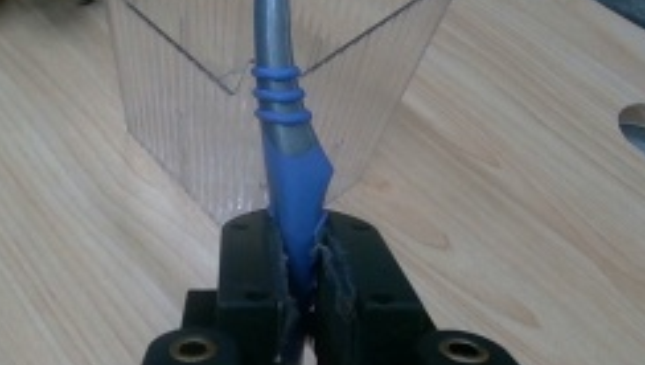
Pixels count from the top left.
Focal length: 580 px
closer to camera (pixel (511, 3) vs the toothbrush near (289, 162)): the toothbrush near (289, 162)
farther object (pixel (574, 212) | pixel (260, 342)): pixel (574, 212)
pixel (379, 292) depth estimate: 8.0 centimetres
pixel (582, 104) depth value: 36.7 centimetres
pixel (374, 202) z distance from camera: 28.9 centimetres
